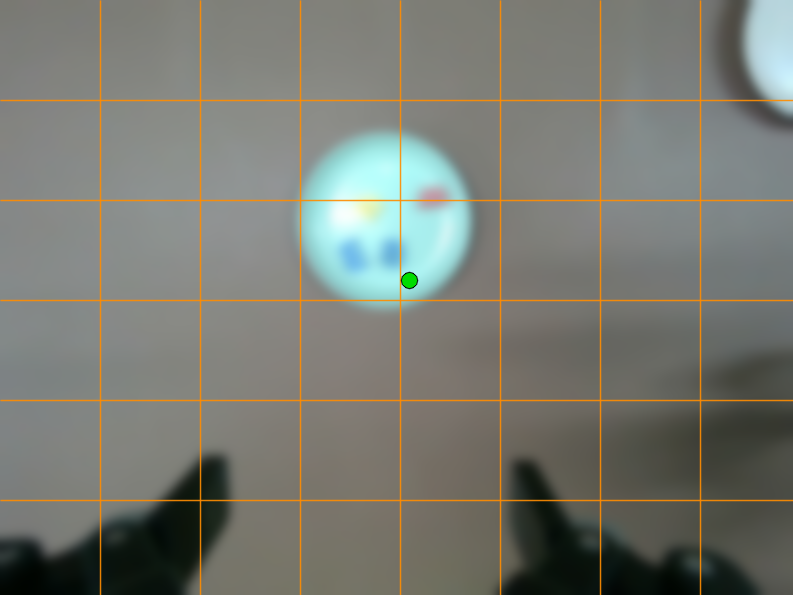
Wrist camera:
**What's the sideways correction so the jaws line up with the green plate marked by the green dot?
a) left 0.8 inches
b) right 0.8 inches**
b)

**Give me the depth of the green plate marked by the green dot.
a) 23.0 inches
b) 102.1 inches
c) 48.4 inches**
a)

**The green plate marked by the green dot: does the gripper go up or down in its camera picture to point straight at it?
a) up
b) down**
a)

